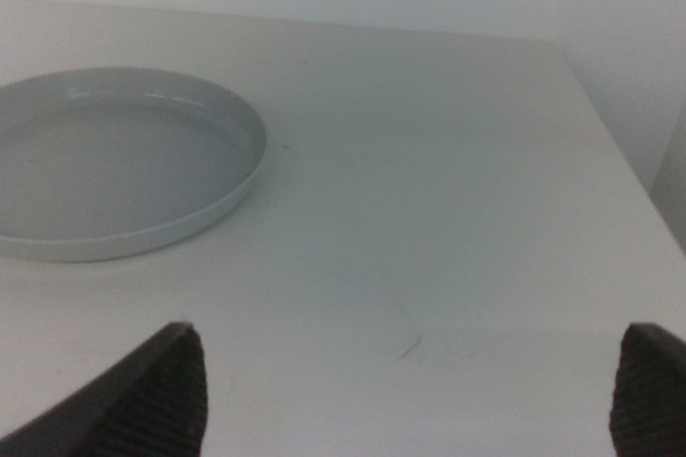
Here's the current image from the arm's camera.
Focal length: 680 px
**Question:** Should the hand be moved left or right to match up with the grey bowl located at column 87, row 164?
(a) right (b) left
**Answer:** (b)

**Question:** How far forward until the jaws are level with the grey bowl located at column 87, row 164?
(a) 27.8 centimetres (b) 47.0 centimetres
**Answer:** (a)

